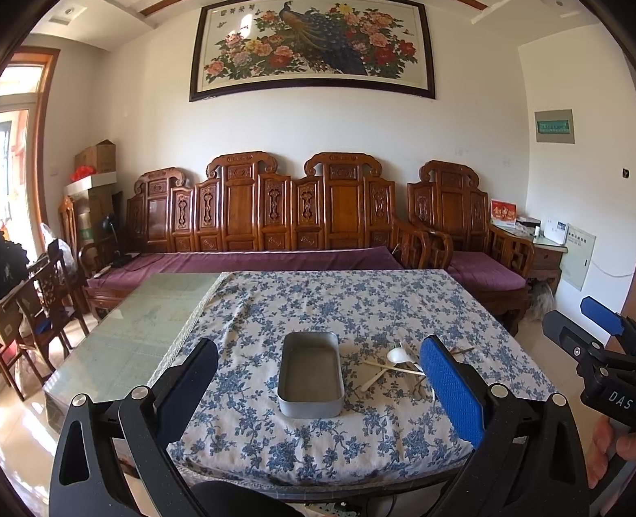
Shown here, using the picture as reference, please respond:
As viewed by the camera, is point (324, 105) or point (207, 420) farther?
point (324, 105)

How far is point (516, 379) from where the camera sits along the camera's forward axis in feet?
1.378

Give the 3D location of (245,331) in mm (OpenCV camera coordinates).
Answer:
(-204, 204, 658)

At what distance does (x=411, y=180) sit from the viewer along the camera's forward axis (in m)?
1.681

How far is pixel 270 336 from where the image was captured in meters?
0.642

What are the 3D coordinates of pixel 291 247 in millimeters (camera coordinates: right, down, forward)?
(-182, -73, 1692)

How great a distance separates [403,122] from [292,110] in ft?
2.609

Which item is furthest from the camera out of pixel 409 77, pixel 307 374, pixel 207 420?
pixel 409 77

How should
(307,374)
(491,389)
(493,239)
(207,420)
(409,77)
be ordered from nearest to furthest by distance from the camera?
(491,389) < (207,420) < (307,374) < (409,77) < (493,239)

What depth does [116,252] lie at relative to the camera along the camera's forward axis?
1.471m

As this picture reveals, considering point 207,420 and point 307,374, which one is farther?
point 307,374

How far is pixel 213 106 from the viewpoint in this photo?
4.890ft

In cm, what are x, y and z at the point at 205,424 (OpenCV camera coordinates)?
(-21.7, 31.5, 36.5)

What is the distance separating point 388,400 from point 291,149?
5.306 feet

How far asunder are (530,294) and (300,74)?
2308mm

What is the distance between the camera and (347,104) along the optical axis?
4.962 ft

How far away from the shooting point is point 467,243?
166.4 cm

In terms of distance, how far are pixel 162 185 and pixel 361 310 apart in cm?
176.1

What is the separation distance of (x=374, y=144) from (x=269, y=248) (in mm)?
1044

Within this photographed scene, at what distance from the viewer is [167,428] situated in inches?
2.29

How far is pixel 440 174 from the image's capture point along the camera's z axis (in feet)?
5.301

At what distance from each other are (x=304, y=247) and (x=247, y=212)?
467mm
